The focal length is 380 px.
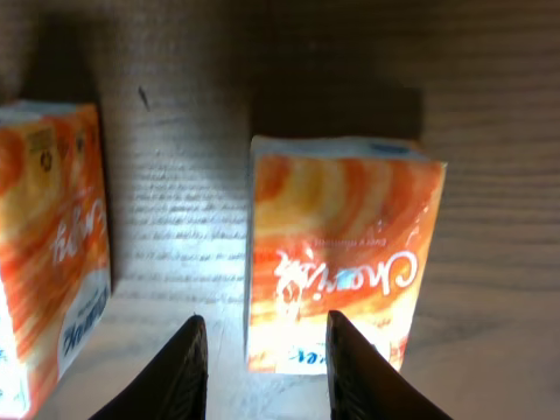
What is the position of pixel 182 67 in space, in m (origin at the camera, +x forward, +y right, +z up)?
(0.111, -0.029, 0.043)

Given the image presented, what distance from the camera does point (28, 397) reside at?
0.09 meters

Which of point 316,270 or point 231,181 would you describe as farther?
point 231,181

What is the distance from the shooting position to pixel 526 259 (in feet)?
0.47

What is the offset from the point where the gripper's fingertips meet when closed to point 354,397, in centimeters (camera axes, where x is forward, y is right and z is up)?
(-1.9, 2.0, -0.3)

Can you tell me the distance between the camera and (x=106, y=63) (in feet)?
0.36

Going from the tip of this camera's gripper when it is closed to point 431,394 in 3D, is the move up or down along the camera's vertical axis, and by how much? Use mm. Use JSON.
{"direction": "down", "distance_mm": 45}

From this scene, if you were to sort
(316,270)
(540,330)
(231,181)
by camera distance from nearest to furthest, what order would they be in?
(316,270)
(231,181)
(540,330)

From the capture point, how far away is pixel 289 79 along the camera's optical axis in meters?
0.11

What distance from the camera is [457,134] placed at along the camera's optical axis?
0.403 ft

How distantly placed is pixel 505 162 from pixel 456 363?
0.09 metres

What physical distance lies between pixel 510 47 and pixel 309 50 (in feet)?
0.19

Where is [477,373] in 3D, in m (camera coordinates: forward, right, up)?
(0.162, 0.082, -0.068)

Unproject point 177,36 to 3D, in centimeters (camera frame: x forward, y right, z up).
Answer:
(10.8, -3.0, 5.1)

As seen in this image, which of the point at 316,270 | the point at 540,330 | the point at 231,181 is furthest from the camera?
the point at 540,330

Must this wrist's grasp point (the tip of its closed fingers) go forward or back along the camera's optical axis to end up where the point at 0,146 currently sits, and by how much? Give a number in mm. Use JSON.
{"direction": "back", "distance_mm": 23}

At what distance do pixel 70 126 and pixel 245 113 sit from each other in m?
0.05

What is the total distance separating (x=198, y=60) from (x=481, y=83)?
85 millimetres

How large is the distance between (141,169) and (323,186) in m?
0.06

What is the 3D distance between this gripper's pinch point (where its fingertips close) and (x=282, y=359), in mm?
25

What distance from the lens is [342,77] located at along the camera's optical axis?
0.377ft

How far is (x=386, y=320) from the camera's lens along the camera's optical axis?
112 millimetres

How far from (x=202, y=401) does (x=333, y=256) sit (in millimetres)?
50

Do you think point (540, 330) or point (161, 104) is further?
point (540, 330)

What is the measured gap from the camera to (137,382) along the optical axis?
0.220 feet

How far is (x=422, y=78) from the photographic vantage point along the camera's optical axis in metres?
0.12

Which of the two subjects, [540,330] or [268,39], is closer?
[268,39]
